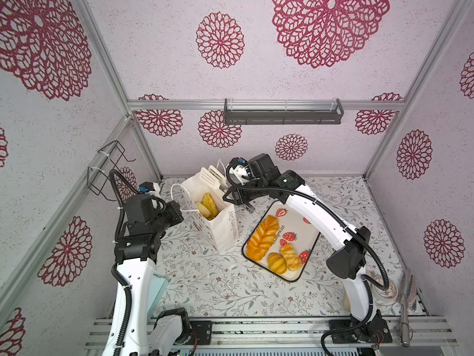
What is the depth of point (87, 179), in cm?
70.9
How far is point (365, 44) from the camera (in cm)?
79.5
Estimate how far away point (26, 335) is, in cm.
54.8
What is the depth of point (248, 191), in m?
0.685
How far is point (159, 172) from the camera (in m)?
1.247
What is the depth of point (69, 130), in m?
0.672
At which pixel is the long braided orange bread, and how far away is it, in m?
(261, 241), 0.955 m
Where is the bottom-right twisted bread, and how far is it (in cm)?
(293, 262), 88.1 cm
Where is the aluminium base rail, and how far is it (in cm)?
(228, 333), 76.7 cm
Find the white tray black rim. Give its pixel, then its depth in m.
(278, 241), 0.988 m
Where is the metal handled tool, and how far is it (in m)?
(408, 277), 0.863 m
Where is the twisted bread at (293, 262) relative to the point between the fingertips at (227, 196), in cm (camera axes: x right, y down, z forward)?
25.3, 26.0, 10.4
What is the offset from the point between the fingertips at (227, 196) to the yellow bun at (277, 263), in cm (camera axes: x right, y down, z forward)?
18.7, 26.3, 9.7
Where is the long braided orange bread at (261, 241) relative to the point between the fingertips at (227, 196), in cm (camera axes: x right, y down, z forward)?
12.6, 19.2, 17.8
